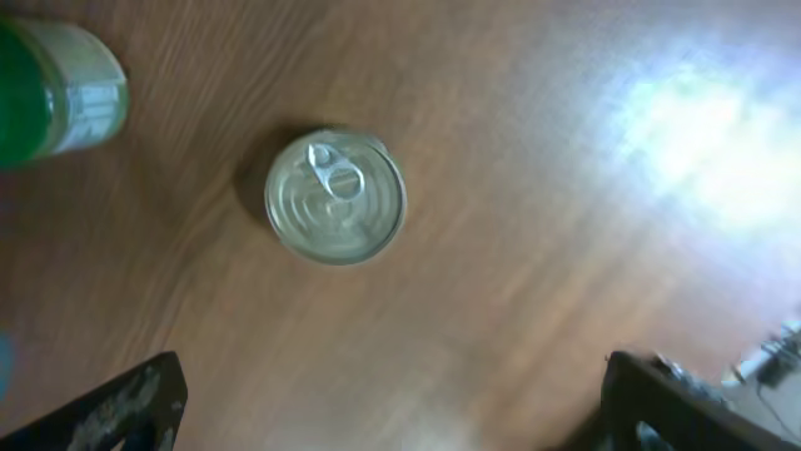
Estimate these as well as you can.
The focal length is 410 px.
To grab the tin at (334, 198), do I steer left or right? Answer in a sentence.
With the gripper as reference, the tin at (334, 198) sits to the left.
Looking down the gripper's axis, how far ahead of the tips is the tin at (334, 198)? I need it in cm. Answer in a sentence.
To be level with the tin at (334, 198), the gripper must still advance 13.5 cm.
